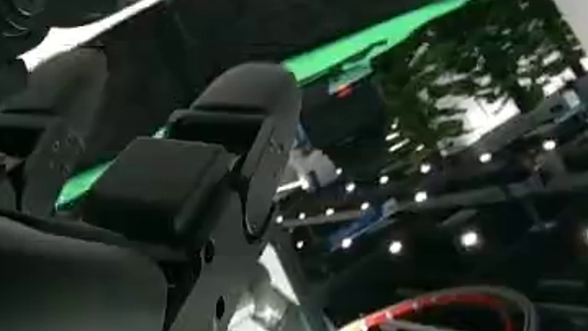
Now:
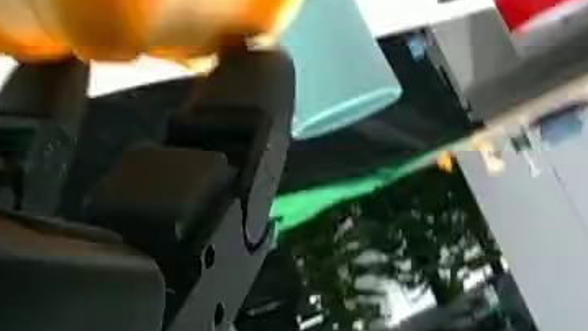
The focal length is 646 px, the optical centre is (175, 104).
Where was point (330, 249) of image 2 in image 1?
[407, 76]
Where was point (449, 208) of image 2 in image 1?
[525, 19]
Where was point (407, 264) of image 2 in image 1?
[485, 79]
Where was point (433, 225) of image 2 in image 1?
[510, 37]
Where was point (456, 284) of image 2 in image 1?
[537, 91]
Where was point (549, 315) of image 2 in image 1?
out of view
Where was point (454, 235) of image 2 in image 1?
[532, 44]
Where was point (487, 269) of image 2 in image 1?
[567, 73]
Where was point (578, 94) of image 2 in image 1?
out of view
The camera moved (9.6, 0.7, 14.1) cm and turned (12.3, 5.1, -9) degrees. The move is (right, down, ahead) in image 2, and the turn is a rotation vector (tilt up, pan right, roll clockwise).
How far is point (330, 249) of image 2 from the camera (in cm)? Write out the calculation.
Match in image 1: (407, 76)
Lens distortion: small
Without the rotation = (407, 76) rotated by (-12.3, -5.1, 9) degrees = (338, 246)
Shift in x = 338 - 330 = 8 px, too small to triangulate
Depth by eye ≈ 393.0 cm
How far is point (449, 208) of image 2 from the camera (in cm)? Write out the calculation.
Match in image 1: (525, 19)
Lens distortion: small
Without the rotation = (525, 19) rotated by (-12.3, -5.1, 9) degrees = (453, 208)
Shift in x = 453 - 449 = 4 px, too small to triangulate
Depth by eye ≈ 399.7 cm
